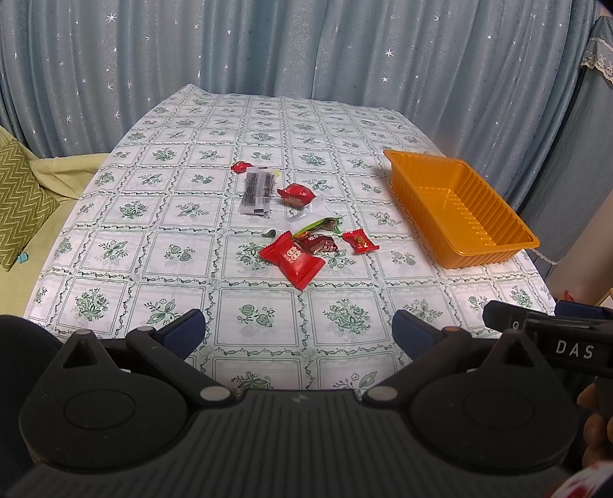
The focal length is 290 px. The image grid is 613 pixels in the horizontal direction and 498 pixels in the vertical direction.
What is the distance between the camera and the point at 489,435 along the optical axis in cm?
3.8

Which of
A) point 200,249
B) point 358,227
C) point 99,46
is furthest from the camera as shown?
point 99,46

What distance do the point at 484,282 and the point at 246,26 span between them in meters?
0.954

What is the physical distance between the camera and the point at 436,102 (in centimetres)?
96.7

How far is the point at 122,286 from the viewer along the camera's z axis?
292mm

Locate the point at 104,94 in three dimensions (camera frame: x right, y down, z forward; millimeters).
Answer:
(-704, -535, 755)

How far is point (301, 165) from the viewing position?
53.1 cm

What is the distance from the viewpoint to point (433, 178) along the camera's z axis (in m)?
0.532

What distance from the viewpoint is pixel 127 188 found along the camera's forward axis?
1.395 ft

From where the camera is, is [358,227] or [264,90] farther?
[264,90]

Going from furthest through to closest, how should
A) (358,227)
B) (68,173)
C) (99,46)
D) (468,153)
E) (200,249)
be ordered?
1. (468,153)
2. (68,173)
3. (99,46)
4. (358,227)
5. (200,249)

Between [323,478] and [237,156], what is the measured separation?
54.7 cm

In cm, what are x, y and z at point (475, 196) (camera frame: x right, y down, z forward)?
(35.3, -9.1, 48.9)

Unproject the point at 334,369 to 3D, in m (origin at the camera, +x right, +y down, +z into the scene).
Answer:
(0.035, 0.125, 0.262)

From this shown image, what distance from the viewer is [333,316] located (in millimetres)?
307

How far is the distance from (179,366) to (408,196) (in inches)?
17.64

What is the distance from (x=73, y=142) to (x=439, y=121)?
1.552m

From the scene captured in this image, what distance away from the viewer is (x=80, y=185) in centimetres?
86.4

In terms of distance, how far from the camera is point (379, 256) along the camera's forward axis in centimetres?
38.1

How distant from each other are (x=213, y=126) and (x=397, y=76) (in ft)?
2.197

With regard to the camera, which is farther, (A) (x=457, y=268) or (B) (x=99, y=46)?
(B) (x=99, y=46)

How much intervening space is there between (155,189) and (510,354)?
49.3 centimetres

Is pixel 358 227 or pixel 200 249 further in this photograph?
pixel 358 227
